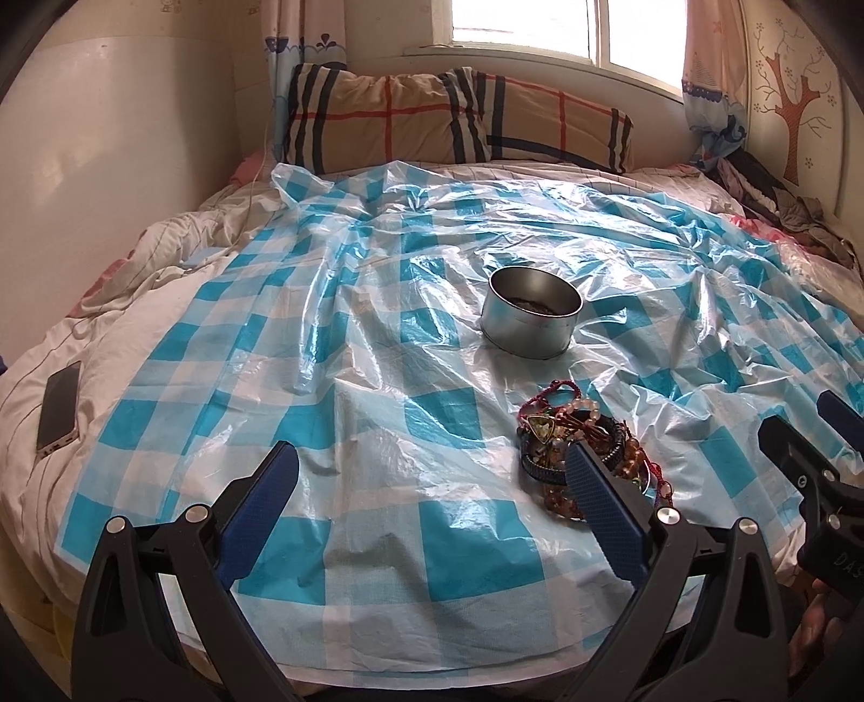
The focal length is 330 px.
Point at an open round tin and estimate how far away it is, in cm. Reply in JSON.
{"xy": [531, 319], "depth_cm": 28.6}
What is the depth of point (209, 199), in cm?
76.9
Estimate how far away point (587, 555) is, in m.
0.13
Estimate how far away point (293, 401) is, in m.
0.27
